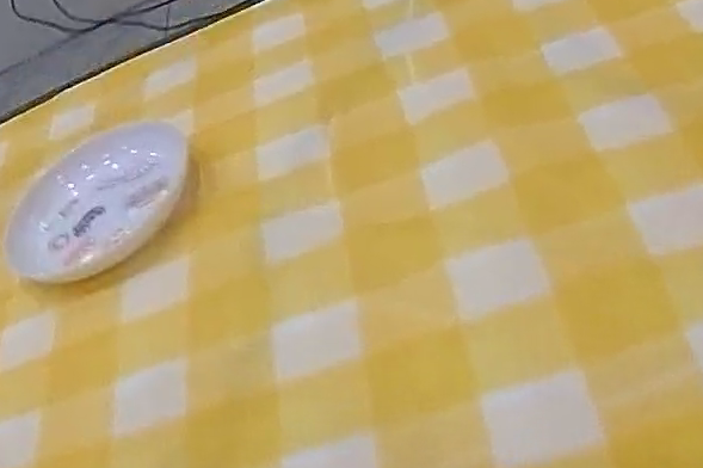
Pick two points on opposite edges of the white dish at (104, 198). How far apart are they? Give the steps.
Real size ≈ 9.9 cm
Edges: (13, 270), (184, 138)
Apparent size = sqrt((184 - 13)^2 + (270 - 138)^2) = 216 px
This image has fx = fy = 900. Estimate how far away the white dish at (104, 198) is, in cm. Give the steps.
Distance from the camera = focal length * real size / apparent size = 900 * 9.9 / 216 = 41.2 cm
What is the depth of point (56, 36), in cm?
159.0
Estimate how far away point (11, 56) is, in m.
1.601
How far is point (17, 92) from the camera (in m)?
1.539
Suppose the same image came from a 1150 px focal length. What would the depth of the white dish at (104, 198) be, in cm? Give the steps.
Distance from the camera = focal length * real size / apparent size = 1150 * 9.9 / 216 = 52.7 cm
